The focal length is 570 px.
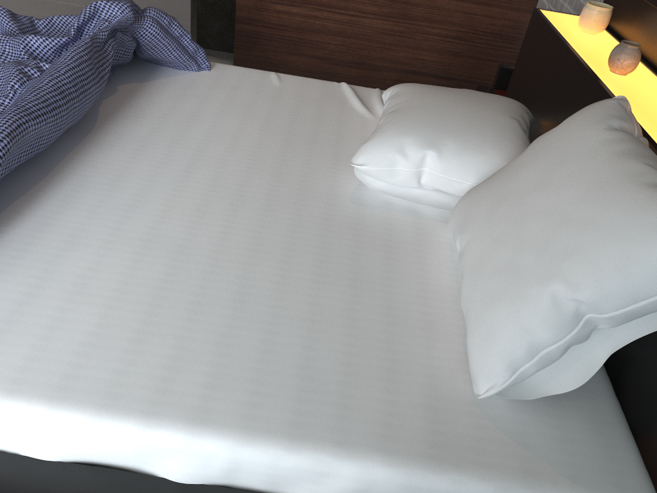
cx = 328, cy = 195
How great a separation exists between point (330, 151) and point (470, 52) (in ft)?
5.63

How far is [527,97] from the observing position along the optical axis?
186 cm

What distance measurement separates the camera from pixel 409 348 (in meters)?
1.02

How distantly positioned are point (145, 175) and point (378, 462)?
2.81ft

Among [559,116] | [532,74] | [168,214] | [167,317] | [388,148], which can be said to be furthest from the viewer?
[532,74]

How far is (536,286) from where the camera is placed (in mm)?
884

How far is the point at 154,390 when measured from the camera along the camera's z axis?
87 cm

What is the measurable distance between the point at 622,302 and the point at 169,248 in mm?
818

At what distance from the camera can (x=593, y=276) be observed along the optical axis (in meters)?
0.83

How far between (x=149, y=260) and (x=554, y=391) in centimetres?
77

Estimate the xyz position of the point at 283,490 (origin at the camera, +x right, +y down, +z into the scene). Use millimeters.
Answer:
(-68, 451, 866)

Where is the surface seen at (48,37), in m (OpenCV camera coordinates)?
(-0.75, -0.43, 1.52)

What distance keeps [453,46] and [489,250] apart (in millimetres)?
2199

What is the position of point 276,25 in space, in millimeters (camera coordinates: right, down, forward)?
(-274, -899, 3001)

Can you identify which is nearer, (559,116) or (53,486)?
(53,486)

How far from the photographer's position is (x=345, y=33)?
299cm

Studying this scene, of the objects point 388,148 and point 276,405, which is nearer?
point 276,405

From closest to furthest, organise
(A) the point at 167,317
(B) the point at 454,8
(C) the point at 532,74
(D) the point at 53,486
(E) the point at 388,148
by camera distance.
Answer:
(D) the point at 53,486
(A) the point at 167,317
(E) the point at 388,148
(C) the point at 532,74
(B) the point at 454,8

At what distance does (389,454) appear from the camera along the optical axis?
2.75 feet

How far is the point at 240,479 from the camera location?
861mm

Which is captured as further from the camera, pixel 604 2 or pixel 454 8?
pixel 454 8

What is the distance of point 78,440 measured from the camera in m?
0.83

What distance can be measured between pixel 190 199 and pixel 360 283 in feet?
1.46
